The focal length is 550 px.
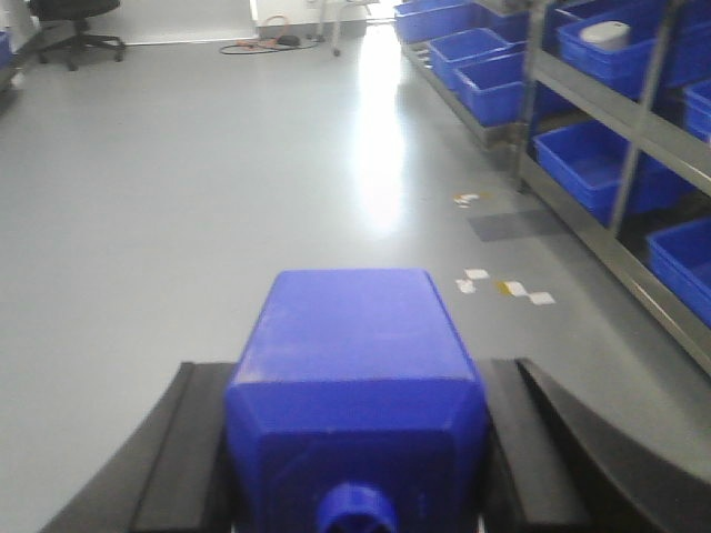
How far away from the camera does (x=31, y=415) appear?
140.1 centimetres

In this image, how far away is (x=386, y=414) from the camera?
8.0 cm

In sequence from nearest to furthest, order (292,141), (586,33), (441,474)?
(441,474), (586,33), (292,141)

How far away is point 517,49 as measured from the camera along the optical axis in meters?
2.506

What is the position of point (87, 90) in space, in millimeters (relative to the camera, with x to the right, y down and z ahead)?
(-1633, -975, 3411)

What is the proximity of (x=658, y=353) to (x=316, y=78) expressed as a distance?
8.632ft

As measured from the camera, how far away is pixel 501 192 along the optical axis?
2.229m

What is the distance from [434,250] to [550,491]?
73.34 inches

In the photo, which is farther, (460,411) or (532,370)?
(532,370)

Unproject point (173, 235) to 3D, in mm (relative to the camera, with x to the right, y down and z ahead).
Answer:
(-665, -48, 2050)

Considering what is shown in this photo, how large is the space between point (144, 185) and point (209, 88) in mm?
1249

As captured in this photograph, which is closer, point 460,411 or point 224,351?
point 460,411

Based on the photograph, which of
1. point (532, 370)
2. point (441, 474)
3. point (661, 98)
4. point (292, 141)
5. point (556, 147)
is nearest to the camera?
point (441, 474)

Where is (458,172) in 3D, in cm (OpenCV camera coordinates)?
(45.5, -33.0, 238.4)

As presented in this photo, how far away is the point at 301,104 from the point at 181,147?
29.85 inches

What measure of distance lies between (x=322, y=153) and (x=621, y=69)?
135.8cm

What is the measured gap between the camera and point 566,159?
204.2cm

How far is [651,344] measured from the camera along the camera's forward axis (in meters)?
1.522

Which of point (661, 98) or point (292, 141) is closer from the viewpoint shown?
point (661, 98)

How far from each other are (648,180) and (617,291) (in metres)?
0.349

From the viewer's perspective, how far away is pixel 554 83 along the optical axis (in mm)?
1852

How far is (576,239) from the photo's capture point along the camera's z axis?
6.375ft

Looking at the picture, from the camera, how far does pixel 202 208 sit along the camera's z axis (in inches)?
86.97
